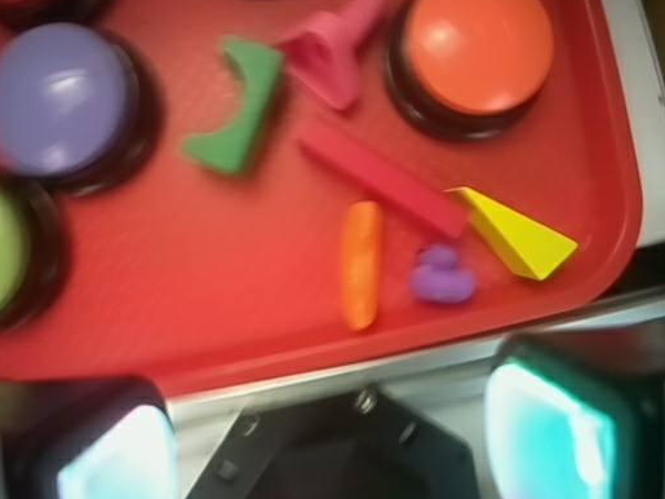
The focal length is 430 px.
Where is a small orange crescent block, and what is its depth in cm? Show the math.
Position in the image: (362, 228)
Edge pixels: (357, 330), (363, 202)
Size in pixels = √((363 - 357)² + (330 - 202)²) = 128 px
Actual size ≈ 6.3 cm
Depth = focal length × actual size / size in pixels = 430 × 6.3 / 128 = 21.2 cm
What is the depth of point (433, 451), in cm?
20.6
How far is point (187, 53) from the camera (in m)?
0.226
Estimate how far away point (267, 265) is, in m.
0.229
